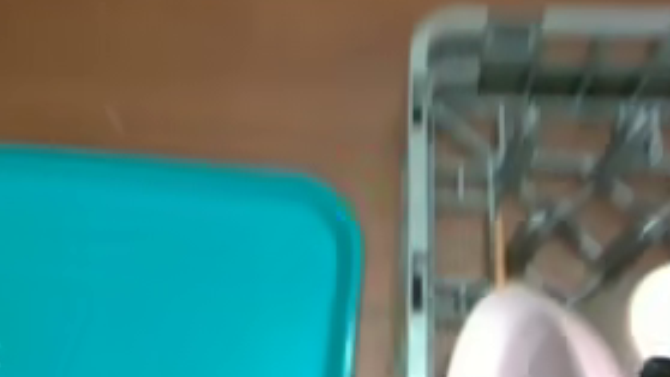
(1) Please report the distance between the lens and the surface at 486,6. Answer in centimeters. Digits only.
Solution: 56.0
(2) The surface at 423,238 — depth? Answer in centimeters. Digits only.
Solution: 39.0
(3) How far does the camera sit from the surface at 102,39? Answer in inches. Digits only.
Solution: 22.5
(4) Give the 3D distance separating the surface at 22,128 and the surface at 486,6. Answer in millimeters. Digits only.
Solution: 346
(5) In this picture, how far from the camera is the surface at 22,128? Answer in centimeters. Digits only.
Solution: 54.6
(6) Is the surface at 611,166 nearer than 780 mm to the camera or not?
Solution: yep
